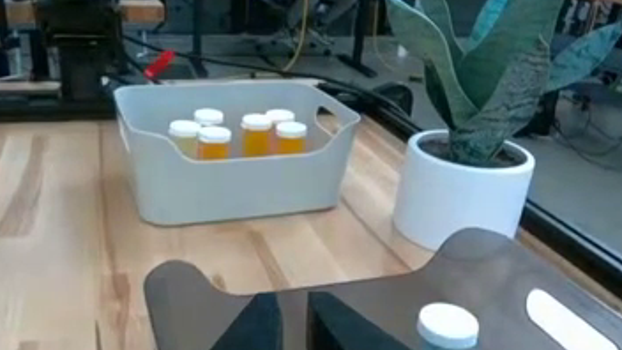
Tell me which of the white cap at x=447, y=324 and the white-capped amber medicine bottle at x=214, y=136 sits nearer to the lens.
The white cap.

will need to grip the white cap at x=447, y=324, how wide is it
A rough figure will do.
3cm.

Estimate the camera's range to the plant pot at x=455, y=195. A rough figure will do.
43cm.

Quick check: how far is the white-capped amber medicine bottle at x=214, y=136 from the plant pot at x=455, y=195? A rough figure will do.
20cm.

